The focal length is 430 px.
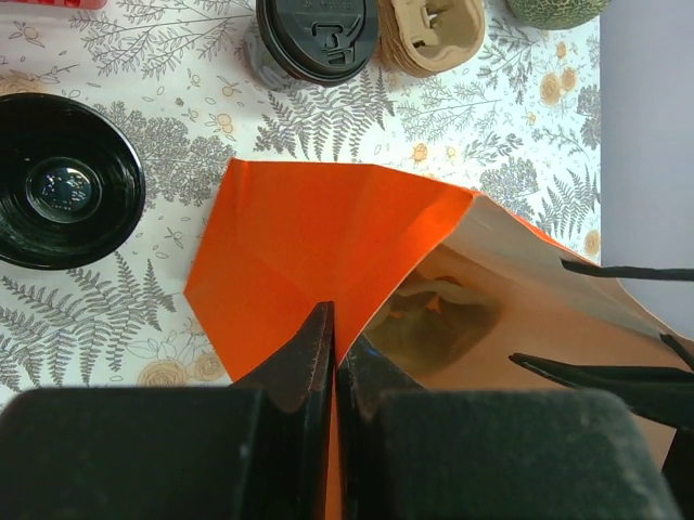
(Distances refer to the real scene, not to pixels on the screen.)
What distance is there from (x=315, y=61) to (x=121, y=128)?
159 millimetres

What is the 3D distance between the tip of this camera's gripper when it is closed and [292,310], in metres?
0.030

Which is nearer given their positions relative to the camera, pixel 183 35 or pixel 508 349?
pixel 508 349

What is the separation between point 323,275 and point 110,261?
9.51 inches

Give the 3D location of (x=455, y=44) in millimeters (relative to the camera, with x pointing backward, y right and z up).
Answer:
(-406, 113, 211)

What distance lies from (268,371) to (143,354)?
0.305 metres

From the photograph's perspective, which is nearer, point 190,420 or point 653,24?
point 190,420

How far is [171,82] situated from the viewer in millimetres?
336

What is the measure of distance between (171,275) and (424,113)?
0.307 m

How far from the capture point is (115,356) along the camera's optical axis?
33.9 centimetres

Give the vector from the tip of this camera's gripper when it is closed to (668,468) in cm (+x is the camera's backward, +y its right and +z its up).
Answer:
(-3.8, 14.8, -7.3)

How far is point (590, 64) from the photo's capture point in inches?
23.00

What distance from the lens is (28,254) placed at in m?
0.225

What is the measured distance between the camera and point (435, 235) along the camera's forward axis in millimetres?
125

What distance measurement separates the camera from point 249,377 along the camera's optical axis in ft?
0.277

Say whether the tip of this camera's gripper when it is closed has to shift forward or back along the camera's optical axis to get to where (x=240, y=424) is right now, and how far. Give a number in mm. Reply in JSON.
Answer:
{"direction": "back", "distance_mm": 117}

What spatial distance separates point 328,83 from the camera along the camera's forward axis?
0.301 m

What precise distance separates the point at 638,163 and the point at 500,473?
0.746 m

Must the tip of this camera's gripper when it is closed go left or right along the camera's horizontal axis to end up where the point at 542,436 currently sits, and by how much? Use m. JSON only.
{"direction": "right", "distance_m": 0.017}

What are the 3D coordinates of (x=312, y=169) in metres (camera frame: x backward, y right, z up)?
(-0.185, -0.011, 0.041)

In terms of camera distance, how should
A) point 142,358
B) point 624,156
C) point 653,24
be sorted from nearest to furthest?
point 142,358, point 653,24, point 624,156

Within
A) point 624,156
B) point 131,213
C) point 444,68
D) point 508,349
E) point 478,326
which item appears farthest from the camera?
point 624,156

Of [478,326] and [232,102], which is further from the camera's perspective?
[232,102]

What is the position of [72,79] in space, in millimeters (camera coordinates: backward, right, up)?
(-304, -193, 133)

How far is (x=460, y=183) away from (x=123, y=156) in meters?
0.368

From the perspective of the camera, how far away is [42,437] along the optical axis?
3.2cm

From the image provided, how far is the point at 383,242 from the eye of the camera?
0.138 meters
